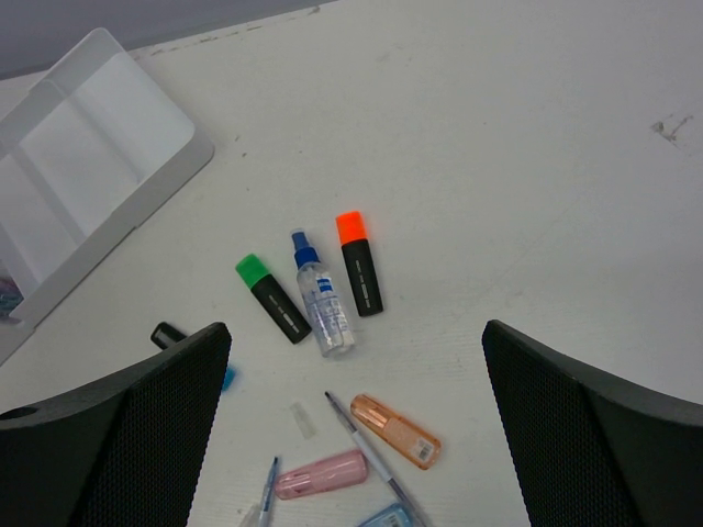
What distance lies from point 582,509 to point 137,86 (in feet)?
2.200

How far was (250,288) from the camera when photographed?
436mm

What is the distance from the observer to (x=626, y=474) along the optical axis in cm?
7.0

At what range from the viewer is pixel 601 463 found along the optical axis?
0.254ft

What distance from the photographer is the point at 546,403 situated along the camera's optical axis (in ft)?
0.327

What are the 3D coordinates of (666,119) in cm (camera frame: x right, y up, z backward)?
(28.9, 14.3, -40.2)

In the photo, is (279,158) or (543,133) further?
(279,158)

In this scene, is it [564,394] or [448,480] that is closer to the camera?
[564,394]

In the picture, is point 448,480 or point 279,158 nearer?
point 448,480

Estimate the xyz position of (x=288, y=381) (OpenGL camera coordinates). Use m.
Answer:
(-0.069, -0.106, -0.413)

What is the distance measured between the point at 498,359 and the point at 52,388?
0.524 metres

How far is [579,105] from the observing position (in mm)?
427

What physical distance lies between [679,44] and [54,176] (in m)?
0.740

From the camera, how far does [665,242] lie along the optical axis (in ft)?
1.217

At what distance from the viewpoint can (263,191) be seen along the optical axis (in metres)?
0.485

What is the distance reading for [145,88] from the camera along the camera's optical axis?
0.573 m

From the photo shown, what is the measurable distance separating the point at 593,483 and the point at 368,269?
1.108ft

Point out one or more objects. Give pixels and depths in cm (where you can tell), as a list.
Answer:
- clear blue-capped bottle [321, 301]
- orange-capped black highlighter [361, 264]: 41.5 cm
- green-capped black highlighter [272, 296]: 42.6 cm
